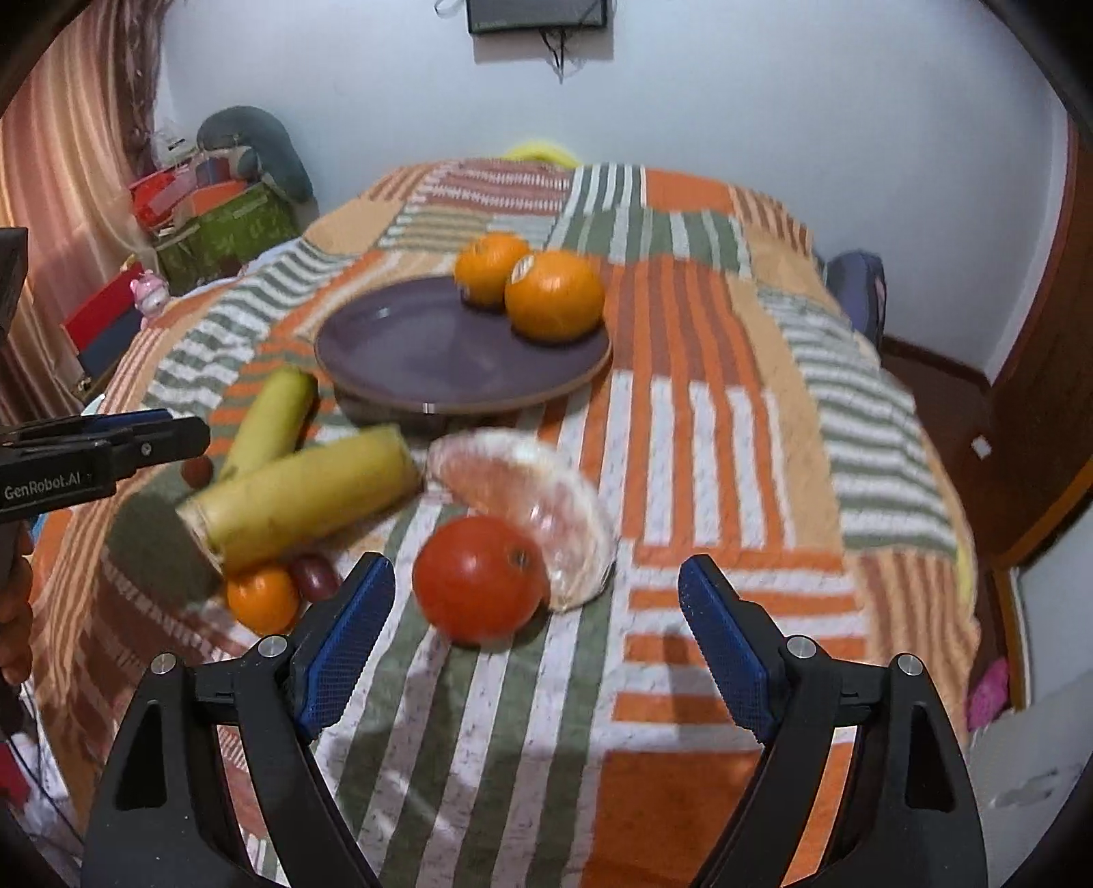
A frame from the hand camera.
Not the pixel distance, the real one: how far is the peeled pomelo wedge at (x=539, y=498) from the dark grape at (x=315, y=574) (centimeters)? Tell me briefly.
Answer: It comes to 10.3 cm.
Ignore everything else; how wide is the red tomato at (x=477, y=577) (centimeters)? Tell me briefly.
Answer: Around 4.5 cm, I'd say.
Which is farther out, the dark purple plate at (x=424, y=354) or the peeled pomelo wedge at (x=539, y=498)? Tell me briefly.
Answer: I think the dark purple plate.
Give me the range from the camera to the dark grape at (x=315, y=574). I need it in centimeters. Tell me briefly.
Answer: The depth is 15.6 cm.
